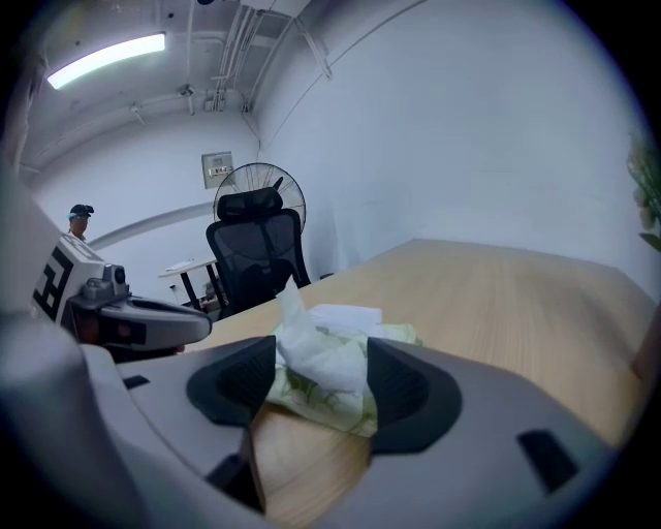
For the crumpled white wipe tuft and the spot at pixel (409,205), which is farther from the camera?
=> spot at pixel (409,205)
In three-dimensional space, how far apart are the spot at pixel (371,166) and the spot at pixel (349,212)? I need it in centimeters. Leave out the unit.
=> 34.6
